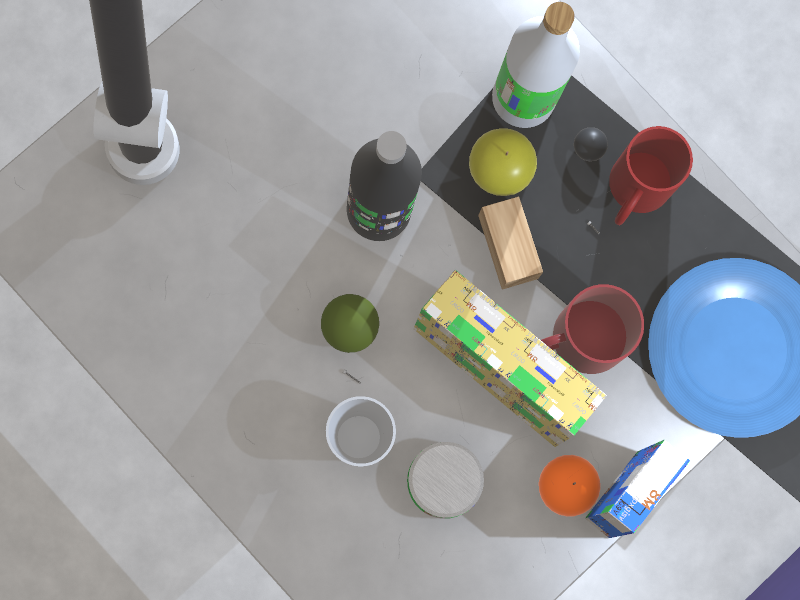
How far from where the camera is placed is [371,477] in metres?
2.058

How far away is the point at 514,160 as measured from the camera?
2.052 meters

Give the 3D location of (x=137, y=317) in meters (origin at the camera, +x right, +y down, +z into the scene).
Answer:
(-0.301, 0.020, 2.074)

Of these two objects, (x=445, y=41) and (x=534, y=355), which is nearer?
(x=534, y=355)

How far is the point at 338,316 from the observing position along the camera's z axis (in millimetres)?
2022

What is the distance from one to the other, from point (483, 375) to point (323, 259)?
23.9 cm

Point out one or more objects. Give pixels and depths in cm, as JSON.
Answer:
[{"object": "mug", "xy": [653, 167], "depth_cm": 212.9}, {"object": "plate", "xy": [730, 347], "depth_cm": 209.8}]

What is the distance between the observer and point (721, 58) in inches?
121.54

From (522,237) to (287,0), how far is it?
403mm

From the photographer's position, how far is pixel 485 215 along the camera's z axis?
2.064 metres

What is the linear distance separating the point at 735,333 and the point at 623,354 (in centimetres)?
14.3

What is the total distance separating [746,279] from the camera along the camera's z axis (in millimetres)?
2105

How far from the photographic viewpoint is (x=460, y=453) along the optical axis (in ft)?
6.670

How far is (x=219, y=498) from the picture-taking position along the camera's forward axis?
204.5 cm

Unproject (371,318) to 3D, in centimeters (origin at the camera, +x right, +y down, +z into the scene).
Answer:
(-3.2, 2.1, 203.0)

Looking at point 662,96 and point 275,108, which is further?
point 662,96

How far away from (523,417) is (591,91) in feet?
1.317

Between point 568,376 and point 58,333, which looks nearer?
point 568,376
